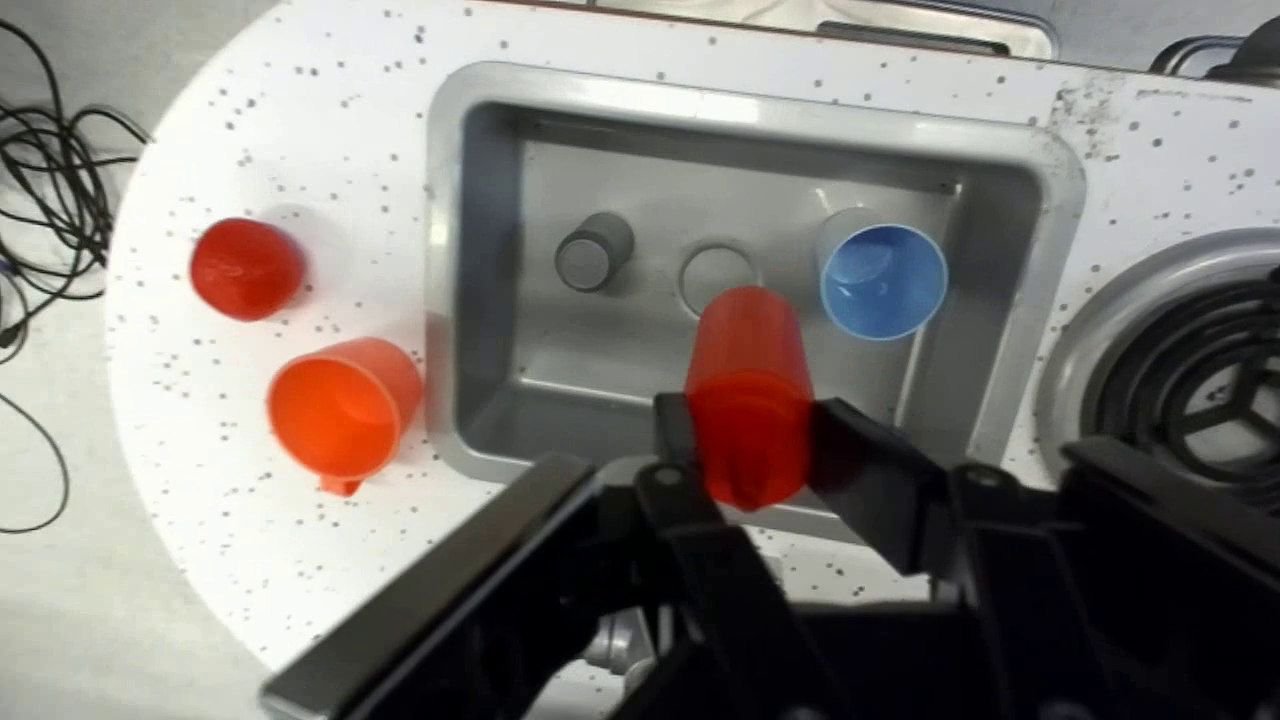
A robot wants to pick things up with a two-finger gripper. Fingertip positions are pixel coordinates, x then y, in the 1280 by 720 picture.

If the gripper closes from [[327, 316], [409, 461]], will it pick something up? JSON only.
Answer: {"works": true}

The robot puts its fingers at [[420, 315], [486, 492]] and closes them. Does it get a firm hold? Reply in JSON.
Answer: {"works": false, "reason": "slips"}

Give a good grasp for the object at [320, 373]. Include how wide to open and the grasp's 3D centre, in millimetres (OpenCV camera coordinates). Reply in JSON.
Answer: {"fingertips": [[308, 321], [426, 458]], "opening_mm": 80, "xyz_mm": [-122, 14, 332]}

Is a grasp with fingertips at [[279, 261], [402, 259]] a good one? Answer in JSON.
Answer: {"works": false, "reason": "finger_hits_object"}

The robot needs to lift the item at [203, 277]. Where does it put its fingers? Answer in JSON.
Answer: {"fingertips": [[208, 215], [303, 320]]}

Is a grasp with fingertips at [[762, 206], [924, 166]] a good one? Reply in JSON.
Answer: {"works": false, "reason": "misses"}

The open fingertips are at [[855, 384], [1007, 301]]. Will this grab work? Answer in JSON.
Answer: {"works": false, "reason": "misses"}

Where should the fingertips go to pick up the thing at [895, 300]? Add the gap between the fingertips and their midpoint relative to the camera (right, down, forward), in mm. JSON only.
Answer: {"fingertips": [[805, 321], [949, 220]], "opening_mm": 69, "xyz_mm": [97, -37, 303]}

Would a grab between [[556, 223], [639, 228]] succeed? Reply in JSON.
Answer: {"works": true}

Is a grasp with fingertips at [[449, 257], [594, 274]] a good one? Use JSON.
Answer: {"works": false, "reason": "finger_hits_object"}

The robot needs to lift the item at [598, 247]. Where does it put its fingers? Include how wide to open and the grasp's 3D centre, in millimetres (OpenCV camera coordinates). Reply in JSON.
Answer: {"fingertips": [[563, 211], [632, 286]], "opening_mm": 48, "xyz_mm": [-19, -53, 350]}

